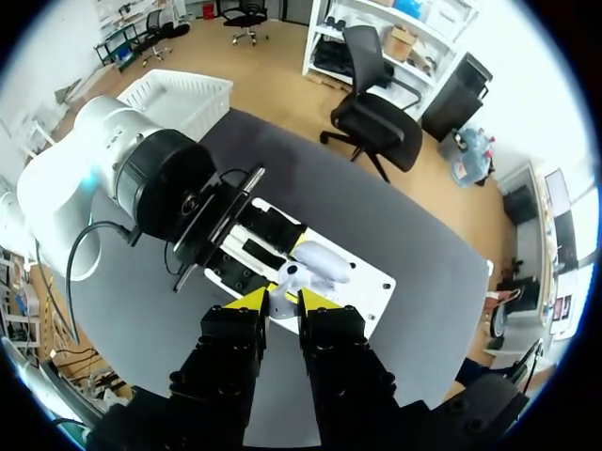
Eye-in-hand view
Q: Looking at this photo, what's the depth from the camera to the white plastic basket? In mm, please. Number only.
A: 413
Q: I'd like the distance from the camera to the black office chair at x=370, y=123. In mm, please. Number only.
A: 889
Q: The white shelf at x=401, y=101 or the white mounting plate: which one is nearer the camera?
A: white mounting plate
